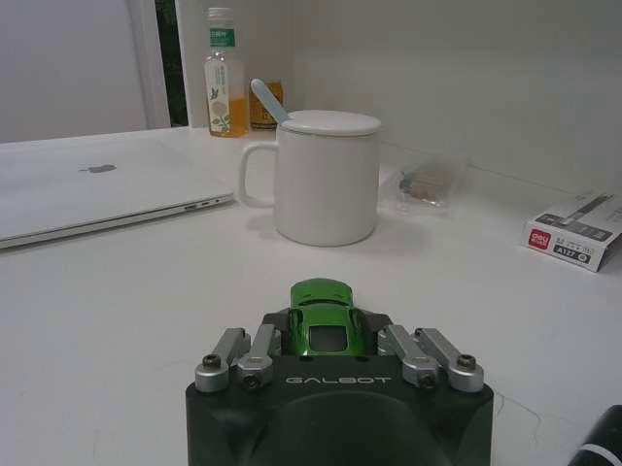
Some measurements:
So how far is the white mug seen at (x=325, y=176) from the green toy car seen at (x=323, y=320)?
A) 13.0 cm B) 22.8 cm C) 7.5 cm D) 4.3 cm
A

Is the green toy car seen at (x=323, y=320) farther from the camera than the white mug seen at (x=325, y=176), or is it the other way around?
A) the green toy car B) the white mug
B

In three-dimensional space, how far apart are the spot at (x=490, y=245) and the spot at (x=347, y=300)?
A) 4.8 cm B) 17.1 cm C) 9.1 cm
B

The spot at (x=278, y=233) vs the spot at (x=134, y=403), which is nearer the lens?
A) the spot at (x=278, y=233) B) the spot at (x=134, y=403)
B

Give the depth of the spot at (x=254, y=183) relative to the camera.
A) 28.7 cm B) 45.9 cm
B

